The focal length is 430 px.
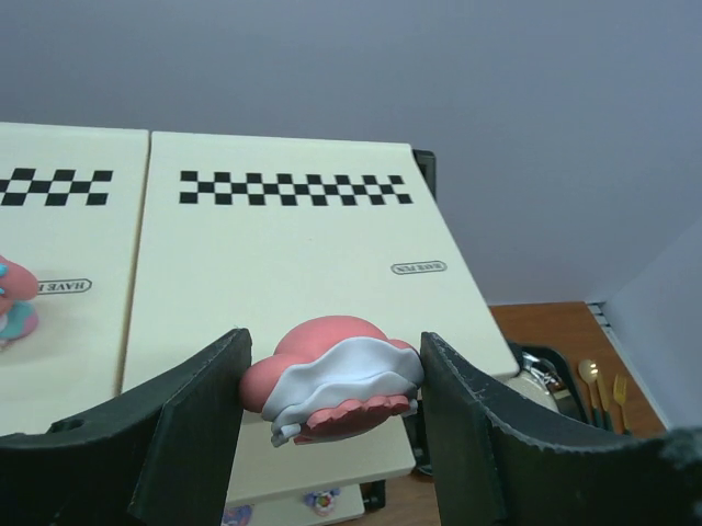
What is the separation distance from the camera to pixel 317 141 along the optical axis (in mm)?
384

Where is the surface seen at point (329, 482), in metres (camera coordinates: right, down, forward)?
(-0.026, 0.200, 0.392)

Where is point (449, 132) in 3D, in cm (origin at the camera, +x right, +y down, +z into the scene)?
(11.8, -17.5, 55.4)

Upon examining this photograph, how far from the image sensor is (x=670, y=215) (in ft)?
2.55

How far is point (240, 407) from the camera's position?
0.403ft

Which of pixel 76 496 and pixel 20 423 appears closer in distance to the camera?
pixel 76 496

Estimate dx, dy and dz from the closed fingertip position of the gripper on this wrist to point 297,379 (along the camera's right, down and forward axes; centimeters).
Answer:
(-0.8, 0.7, -3.1)

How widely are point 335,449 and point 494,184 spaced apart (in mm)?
439

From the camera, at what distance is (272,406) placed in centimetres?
11.7

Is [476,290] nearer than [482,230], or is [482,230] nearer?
[476,290]

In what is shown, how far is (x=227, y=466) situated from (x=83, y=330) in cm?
16.5

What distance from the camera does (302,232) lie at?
12.31 inches

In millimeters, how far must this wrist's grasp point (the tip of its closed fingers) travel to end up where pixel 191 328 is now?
130

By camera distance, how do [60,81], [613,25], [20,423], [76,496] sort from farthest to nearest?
[613,25] > [60,81] > [20,423] > [76,496]

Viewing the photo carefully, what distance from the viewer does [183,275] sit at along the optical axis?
266mm

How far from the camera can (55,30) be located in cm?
39.0

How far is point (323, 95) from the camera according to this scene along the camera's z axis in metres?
0.49

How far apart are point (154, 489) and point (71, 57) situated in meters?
0.48

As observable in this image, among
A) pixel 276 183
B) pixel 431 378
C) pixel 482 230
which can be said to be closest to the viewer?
pixel 431 378

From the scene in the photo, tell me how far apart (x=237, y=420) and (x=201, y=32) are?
419 millimetres

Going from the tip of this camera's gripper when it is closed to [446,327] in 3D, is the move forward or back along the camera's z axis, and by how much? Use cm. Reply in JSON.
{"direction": "forward", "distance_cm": 13.3}

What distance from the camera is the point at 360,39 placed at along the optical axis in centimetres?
44.9

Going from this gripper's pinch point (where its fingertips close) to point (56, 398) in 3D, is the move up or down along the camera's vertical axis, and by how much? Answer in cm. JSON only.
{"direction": "down", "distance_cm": 3.9}

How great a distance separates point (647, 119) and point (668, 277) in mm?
408

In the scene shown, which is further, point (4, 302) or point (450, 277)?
point (450, 277)

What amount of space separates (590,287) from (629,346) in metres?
0.16

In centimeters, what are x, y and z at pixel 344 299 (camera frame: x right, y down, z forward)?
(-0.9, 2.2, 28.1)
